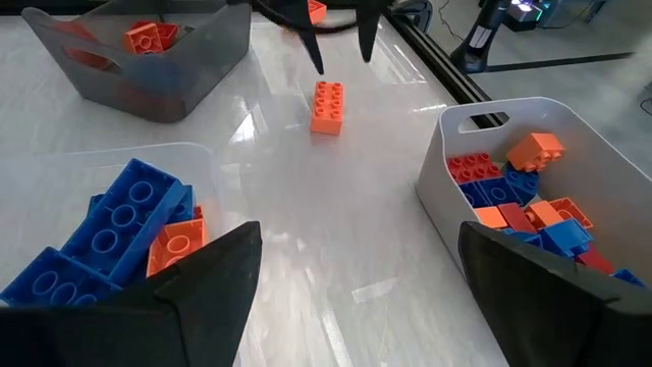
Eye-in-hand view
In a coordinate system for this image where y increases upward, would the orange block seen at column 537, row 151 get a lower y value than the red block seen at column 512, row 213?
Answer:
no
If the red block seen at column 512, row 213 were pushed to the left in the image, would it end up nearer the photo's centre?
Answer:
yes
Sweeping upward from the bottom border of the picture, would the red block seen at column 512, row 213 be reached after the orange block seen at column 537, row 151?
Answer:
no
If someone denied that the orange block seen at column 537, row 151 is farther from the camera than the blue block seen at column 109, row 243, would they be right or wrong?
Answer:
wrong
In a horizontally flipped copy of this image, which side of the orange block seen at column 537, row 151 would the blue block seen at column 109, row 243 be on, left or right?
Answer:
right
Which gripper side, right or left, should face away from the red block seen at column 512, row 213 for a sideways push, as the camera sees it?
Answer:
left
